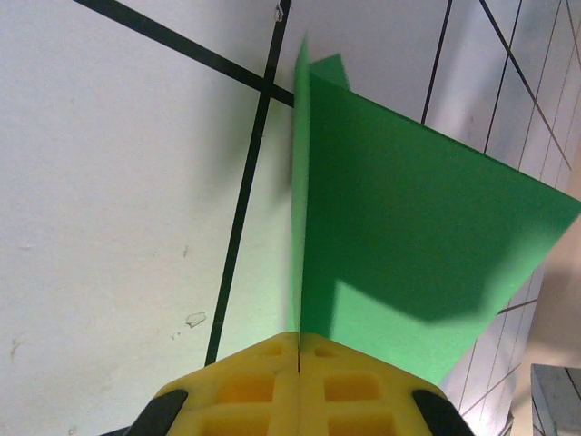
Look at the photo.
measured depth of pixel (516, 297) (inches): 16.6
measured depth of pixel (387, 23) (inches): 5.5
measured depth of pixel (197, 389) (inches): 2.5
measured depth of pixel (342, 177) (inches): 4.2
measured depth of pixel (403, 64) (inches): 6.1
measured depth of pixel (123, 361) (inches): 3.5
